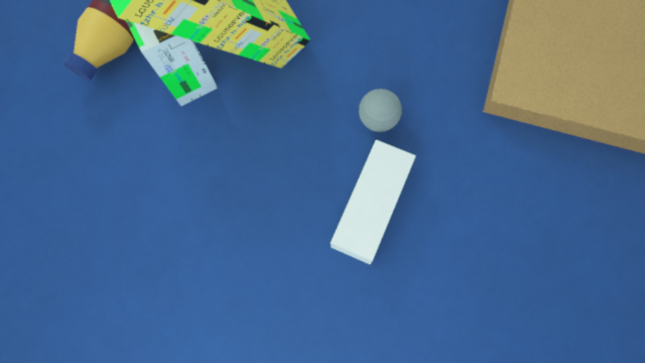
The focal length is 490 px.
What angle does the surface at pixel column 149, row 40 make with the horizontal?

approximately 1 degree

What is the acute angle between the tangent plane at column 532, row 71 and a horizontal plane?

approximately 0 degrees

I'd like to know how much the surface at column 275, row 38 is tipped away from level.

approximately 90 degrees

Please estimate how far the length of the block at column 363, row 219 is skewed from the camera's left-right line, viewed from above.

approximately 66 degrees

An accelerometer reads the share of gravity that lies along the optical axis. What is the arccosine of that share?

approximately 16 degrees

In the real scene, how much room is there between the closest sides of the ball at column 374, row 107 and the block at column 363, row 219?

approximately 14 millimetres

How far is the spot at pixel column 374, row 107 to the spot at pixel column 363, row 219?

approximately 109 millimetres

